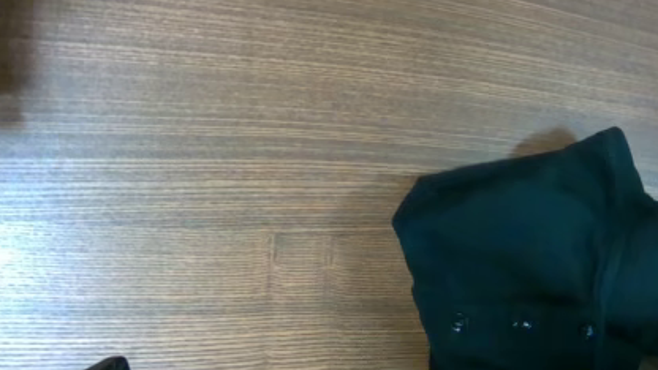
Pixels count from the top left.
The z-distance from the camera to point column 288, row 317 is 0.324 meters.
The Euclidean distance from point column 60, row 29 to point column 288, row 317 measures 0.214 meters.
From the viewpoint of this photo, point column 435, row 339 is 0.311 meters away.
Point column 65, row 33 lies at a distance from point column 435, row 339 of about 0.283 meters.
